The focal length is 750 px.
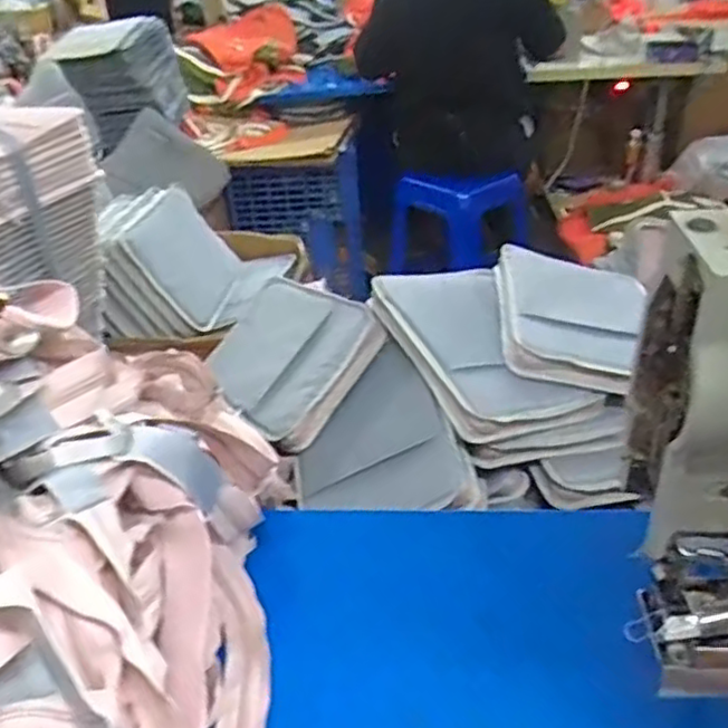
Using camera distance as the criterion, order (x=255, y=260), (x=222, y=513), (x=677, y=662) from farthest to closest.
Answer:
1. (x=255, y=260)
2. (x=222, y=513)
3. (x=677, y=662)

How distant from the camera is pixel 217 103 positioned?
8.557 feet

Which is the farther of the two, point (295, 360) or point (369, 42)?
point (369, 42)

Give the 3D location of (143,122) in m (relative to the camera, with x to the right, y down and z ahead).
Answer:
(-0.647, -0.710, 2.206)

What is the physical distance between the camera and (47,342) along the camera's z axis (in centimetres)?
51.8

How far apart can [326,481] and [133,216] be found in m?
0.693

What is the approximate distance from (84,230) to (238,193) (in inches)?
56.53

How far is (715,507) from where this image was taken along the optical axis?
38.7 cm

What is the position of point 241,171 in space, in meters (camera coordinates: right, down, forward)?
(-0.383, -0.603, 2.354)

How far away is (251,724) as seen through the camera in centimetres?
56.5

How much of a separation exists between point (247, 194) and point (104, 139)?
0.451 m

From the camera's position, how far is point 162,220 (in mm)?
1513

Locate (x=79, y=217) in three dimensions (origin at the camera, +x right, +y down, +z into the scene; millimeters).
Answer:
(-370, -191, 977)

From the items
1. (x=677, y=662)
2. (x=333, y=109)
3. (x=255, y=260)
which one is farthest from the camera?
(x=333, y=109)

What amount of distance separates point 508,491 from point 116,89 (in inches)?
69.17

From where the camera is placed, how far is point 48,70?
7.611ft

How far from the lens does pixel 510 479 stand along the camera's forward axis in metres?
0.962

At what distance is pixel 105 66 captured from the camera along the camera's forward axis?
2140 mm

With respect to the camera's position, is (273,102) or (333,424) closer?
(333,424)

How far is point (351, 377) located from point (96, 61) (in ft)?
5.444

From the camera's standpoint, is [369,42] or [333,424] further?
[369,42]

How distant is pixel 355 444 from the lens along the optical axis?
37.84 inches

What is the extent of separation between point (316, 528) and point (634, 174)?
7.466ft
